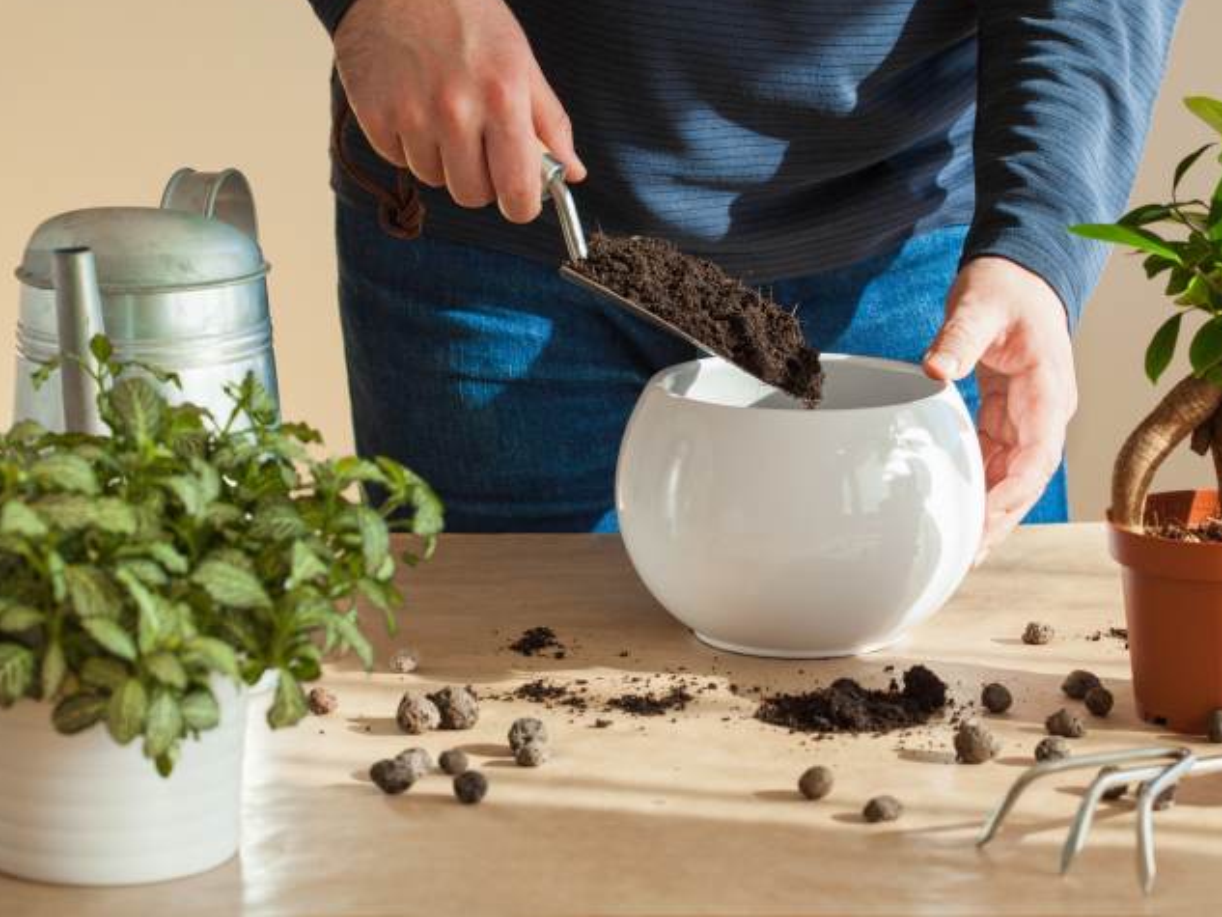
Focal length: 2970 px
Q1. Before the grasp: does the white ceramic pot at pixel (802, 504) fit within a 0.37 m grip aperture? Answer yes or no.
A1. Yes.

Q2. Depth check: which is nearer the camera, the white ceramic pot at pixel (802, 504) or the blue jeans at pixel (562, 365)?
A2. The white ceramic pot.

Q3. Is the breadth of the galvanized watering can at pixel (147, 298) smaller than 0.3 m? Answer yes or no.
A3. Yes.

